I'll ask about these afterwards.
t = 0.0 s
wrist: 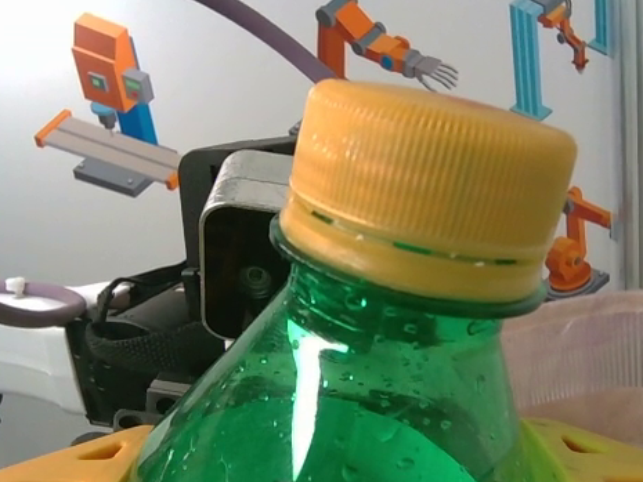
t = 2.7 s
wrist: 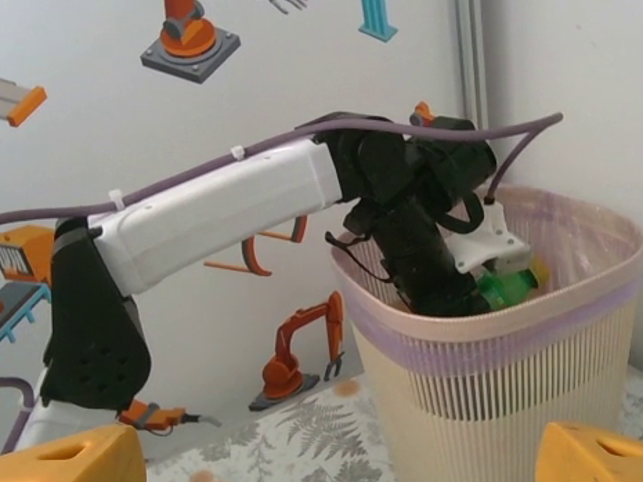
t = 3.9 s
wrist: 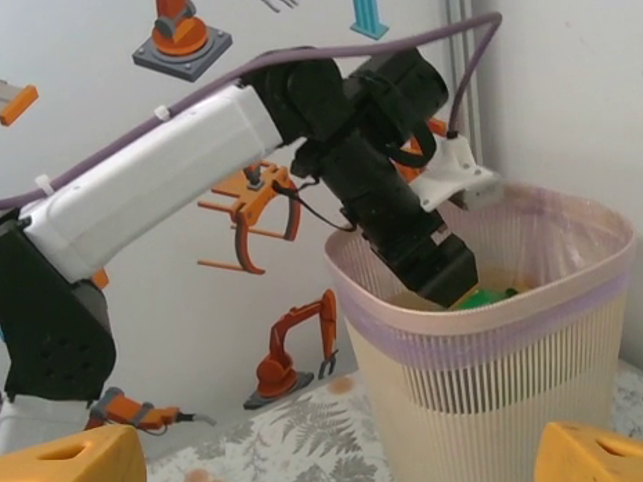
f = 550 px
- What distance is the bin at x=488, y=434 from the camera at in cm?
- 45.1 centimetres
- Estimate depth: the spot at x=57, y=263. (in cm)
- 36.5 centimetres
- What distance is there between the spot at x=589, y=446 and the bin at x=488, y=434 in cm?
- 40.9 centimetres
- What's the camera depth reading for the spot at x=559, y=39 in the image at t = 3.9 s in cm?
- 73.6 centimetres
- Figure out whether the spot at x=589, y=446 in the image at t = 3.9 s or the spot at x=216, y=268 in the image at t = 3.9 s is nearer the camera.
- The spot at x=589, y=446 in the image at t = 3.9 s
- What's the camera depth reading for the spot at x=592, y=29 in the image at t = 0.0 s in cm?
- 71.5 centimetres
